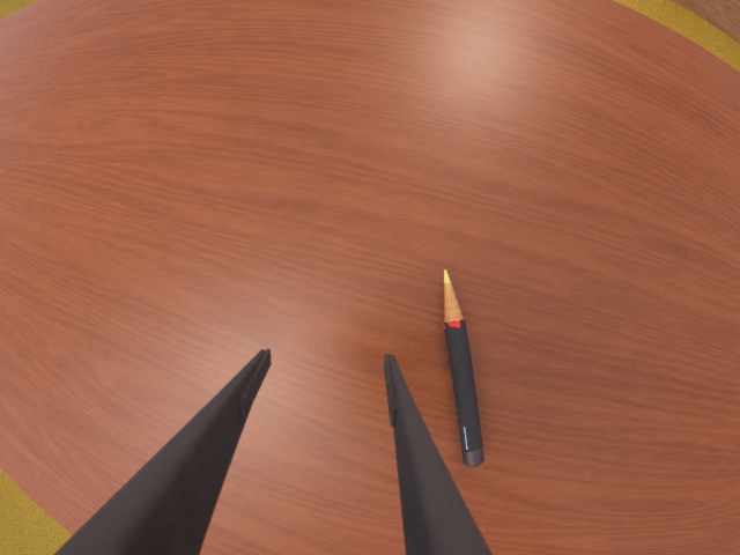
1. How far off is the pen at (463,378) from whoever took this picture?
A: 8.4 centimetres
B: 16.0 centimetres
B
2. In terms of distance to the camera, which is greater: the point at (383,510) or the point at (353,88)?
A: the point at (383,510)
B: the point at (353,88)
B
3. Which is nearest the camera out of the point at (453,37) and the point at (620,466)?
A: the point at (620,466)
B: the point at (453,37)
A
